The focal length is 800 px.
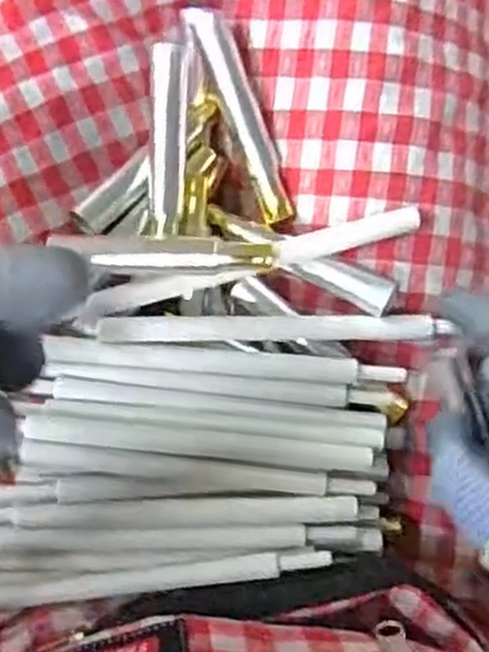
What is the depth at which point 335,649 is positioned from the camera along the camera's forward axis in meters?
0.28

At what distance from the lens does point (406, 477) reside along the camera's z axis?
14.00 inches

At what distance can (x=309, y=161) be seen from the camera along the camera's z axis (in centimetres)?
33.8

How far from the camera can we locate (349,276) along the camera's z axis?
1.082 feet

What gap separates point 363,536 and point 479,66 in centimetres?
20.6

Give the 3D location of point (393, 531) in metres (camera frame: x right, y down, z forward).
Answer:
(0.063, 0.088, 0.350)

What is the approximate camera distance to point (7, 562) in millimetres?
319

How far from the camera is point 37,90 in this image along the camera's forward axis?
31.8 centimetres

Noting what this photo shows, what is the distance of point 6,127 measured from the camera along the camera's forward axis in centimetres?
32.1

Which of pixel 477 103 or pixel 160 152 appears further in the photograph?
pixel 477 103

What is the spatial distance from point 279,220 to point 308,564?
14.0 cm

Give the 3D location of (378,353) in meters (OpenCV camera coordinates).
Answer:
(0.055, 0.012, 0.342)

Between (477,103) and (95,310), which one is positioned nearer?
(95,310)

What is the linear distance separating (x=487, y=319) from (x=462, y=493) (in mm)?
66

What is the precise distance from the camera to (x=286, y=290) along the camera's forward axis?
356 mm

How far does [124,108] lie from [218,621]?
0.20 meters

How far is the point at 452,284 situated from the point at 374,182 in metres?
0.05

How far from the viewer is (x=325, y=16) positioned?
331 mm

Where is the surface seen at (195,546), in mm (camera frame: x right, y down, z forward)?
(-20, 87, 314)

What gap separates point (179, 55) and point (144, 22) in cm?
3.6
